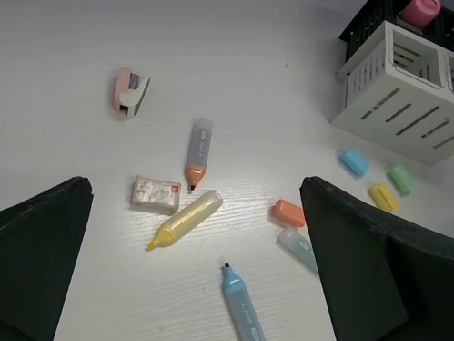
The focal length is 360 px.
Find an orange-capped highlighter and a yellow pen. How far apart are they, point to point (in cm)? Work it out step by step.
Orange-capped highlighter: at (286, 211), depth ~ 43.7 cm
Yellow pen: at (183, 222), depth ~ 39.8 cm
Gap across the image ~ 12.3 cm
Depth gap = 43.7 - 39.8 = 3.9 cm
Distance = sqrt(gap across the image**2 + depth gap**2) = sqrt(12.3**2 + 3.9**2) = 12.9 cm
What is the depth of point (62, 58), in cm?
46.6
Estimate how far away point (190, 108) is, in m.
0.488
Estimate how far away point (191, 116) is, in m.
0.483
